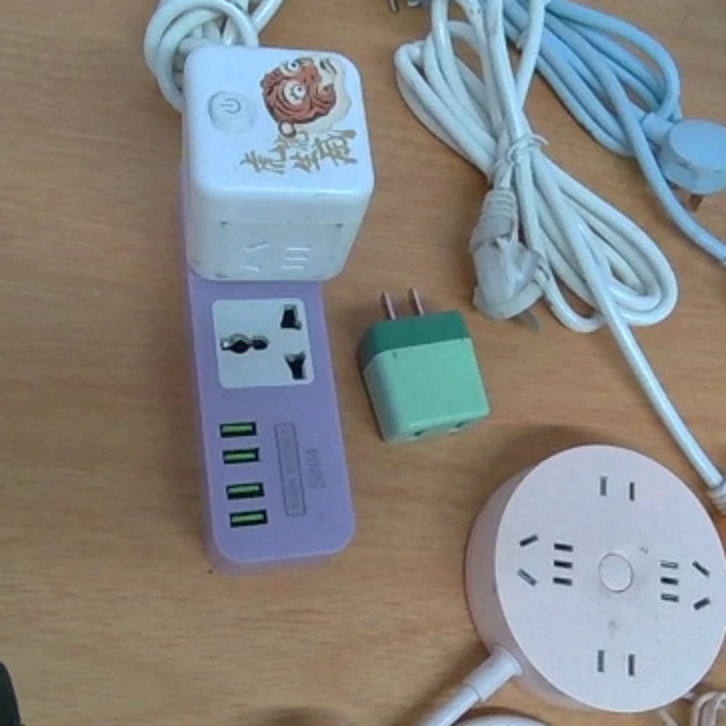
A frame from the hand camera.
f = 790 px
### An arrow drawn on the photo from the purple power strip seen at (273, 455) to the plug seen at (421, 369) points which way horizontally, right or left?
right

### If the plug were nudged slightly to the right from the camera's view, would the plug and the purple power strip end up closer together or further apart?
further apart

